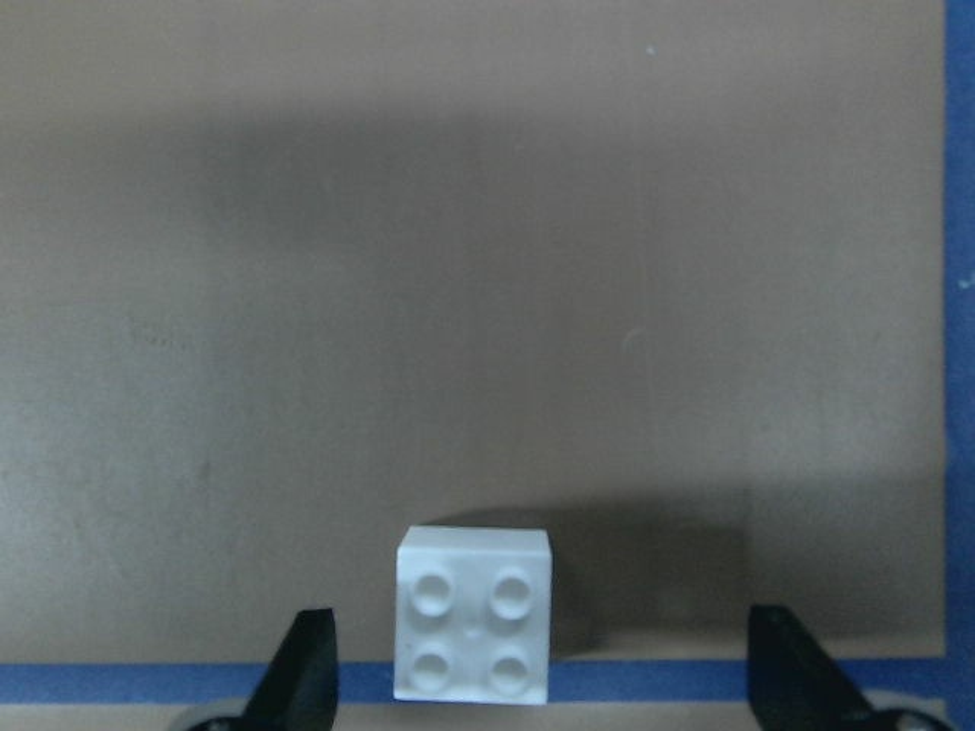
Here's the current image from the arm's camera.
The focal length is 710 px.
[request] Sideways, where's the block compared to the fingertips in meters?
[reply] left 0.016
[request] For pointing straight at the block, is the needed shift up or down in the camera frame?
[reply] up
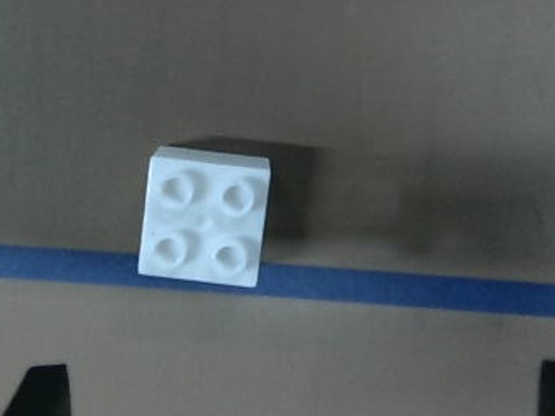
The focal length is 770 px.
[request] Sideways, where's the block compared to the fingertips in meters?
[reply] left 0.024
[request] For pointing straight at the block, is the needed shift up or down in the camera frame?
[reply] up
